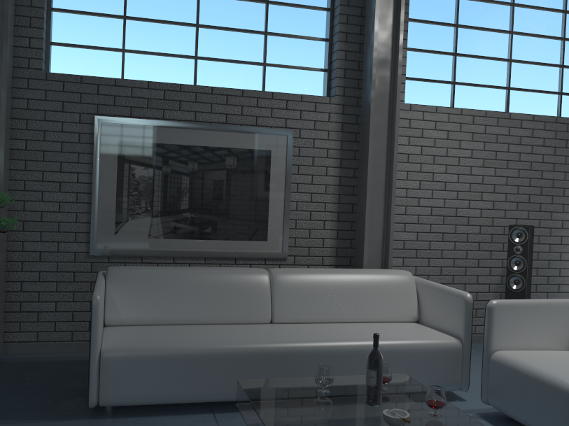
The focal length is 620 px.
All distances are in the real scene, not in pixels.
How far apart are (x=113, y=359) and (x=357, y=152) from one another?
263 centimetres

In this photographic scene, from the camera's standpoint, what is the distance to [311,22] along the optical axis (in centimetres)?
508

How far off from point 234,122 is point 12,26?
1660 mm

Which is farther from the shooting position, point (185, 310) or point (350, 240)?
point (350, 240)

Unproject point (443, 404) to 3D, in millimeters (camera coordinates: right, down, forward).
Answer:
(671, 810, 2627)

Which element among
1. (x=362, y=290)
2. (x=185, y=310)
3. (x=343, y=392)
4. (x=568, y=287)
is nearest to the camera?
(x=343, y=392)

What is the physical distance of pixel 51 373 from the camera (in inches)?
157

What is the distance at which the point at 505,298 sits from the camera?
4970 mm

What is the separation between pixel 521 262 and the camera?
16.1 feet

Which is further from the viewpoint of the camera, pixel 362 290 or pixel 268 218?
pixel 268 218

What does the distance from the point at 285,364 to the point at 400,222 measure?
6.76ft

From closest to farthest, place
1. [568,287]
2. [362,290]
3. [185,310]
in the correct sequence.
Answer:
1. [185,310]
2. [362,290]
3. [568,287]

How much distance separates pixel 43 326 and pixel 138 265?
0.78 meters

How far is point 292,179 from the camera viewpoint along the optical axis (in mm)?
4890

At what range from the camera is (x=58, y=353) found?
14.6ft

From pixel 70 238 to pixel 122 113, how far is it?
0.98 m

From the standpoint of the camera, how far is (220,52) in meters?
4.90

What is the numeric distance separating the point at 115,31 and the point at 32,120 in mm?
930

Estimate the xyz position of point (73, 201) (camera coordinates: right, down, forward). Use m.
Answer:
(-1.52, -0.08, 4.48)

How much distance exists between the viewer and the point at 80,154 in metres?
4.47

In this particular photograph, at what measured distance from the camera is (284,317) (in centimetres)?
406

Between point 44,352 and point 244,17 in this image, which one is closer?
point 44,352

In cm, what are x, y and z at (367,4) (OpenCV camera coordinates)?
(65, -163, 484)
